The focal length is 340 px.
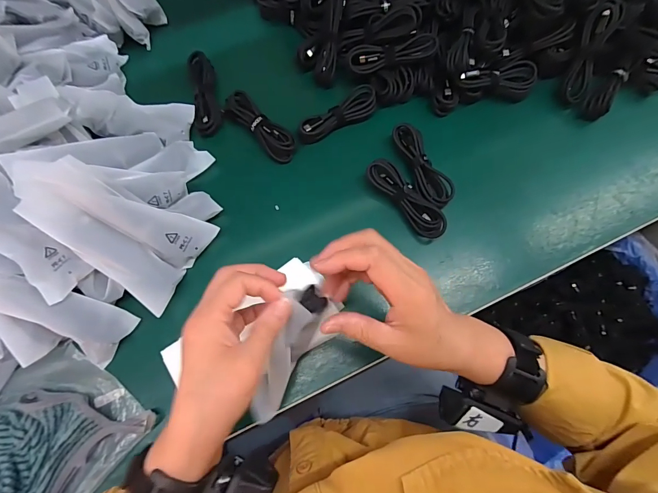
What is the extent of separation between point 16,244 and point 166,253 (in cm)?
13.1

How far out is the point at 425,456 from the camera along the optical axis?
212mm

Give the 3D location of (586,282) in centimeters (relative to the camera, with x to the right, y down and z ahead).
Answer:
(69.6, 9.7, 93.0)

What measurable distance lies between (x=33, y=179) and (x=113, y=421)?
0.245 meters

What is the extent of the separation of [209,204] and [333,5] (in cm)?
29.3

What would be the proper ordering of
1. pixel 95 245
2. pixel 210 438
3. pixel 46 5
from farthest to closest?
1. pixel 46 5
2. pixel 95 245
3. pixel 210 438

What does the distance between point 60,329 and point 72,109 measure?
0.220m

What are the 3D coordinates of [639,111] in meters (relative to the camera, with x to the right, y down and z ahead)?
(0.412, -0.180, 0.457)

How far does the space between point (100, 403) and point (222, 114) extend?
0.351 metres

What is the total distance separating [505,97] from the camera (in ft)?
1.455

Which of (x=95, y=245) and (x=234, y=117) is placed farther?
(x=234, y=117)

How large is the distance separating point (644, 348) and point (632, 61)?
84.4 centimetres

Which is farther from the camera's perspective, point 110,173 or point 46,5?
point 46,5

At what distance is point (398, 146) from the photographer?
0.424m

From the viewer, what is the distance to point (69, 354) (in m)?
0.353

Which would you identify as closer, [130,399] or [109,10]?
[130,399]

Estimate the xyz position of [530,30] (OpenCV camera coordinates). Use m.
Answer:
(0.254, -0.273, 0.433)

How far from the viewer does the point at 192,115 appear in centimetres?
42.9

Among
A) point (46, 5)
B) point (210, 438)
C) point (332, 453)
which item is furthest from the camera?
point (46, 5)

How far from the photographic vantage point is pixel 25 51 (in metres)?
0.400

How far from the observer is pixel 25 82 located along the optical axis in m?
0.375

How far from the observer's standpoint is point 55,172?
0.325 m

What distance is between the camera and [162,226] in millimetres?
357
